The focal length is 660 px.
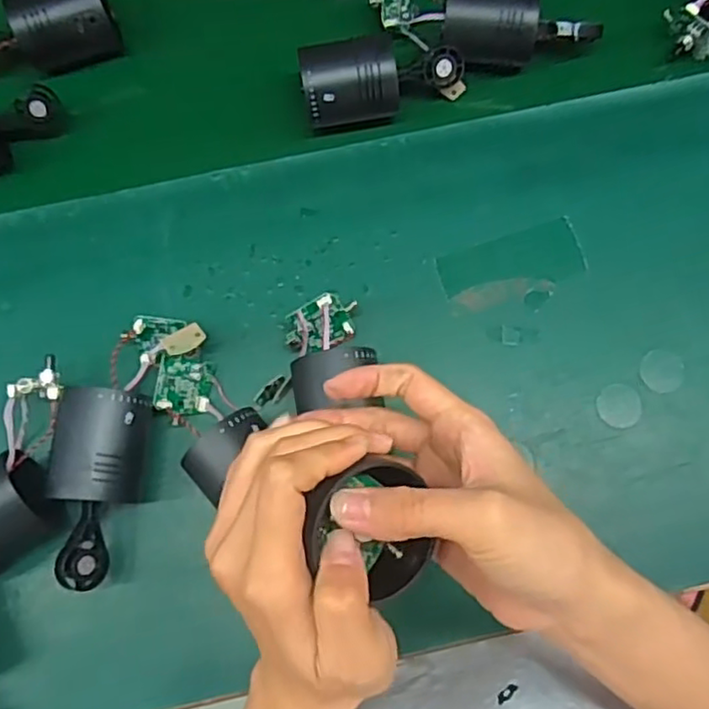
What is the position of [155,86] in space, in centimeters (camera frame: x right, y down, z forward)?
(-20.8, -28.1, 69.7)

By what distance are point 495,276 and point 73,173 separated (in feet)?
1.509

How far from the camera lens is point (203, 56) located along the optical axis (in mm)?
702

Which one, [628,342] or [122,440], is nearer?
[122,440]

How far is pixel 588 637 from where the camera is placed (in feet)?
0.836

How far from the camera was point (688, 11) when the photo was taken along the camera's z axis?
19.05 inches

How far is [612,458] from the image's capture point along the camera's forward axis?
0.423 meters

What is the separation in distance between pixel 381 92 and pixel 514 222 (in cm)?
13.1

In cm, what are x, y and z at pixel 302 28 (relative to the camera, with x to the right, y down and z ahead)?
(-5.4, -34.2, 69.4)

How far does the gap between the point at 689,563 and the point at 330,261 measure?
0.303 meters

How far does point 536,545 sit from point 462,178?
1.031ft

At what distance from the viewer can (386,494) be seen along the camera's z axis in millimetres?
240

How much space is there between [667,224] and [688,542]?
0.702 ft

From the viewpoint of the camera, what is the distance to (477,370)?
0.438 m

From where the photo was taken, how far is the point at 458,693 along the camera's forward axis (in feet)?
1.297

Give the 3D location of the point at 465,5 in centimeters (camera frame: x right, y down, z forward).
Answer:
(7.8, -24.7, 46.6)

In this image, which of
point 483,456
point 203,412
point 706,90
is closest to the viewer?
point 483,456

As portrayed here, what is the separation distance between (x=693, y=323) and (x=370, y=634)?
0.333 metres

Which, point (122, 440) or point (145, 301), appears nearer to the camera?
point (122, 440)

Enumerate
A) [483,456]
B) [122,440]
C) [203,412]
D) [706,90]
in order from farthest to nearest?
[706,90]
[203,412]
[122,440]
[483,456]

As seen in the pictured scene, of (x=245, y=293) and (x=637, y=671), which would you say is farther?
(x=245, y=293)

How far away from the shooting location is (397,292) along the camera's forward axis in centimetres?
45.6

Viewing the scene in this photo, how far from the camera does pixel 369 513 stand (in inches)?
9.41
